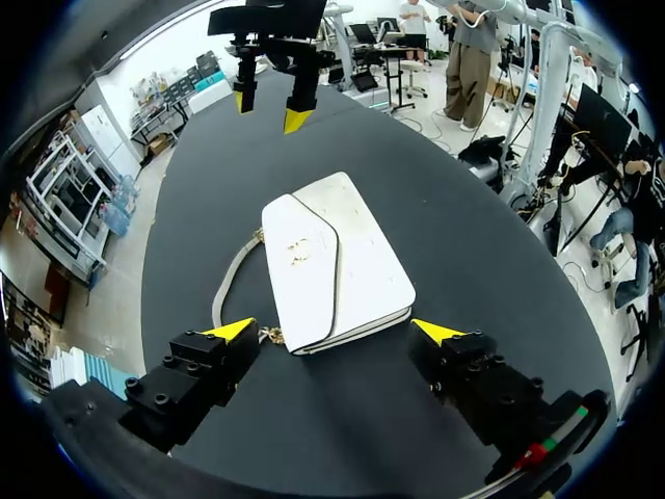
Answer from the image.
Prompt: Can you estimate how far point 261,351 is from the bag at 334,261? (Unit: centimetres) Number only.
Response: 14.7

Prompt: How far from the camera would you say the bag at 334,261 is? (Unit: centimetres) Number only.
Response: 22.9

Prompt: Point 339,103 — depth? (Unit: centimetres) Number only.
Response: 58.0

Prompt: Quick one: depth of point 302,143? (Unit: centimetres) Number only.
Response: 47.1

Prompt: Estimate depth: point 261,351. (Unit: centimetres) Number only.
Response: 24.3

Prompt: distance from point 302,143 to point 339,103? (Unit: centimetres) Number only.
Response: 25.1

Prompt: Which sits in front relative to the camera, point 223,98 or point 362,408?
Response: point 362,408

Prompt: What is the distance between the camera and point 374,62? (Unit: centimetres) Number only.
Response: 260.7

